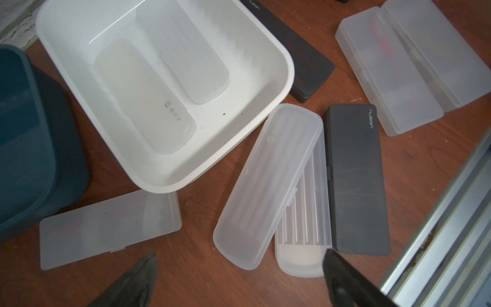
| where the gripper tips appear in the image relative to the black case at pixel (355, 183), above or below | below |
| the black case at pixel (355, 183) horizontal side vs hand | right |
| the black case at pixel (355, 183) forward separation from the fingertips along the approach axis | 0.135 m |
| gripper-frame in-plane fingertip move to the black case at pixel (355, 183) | right: 0.158 m, then down: 0.049 m |
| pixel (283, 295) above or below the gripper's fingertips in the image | below |
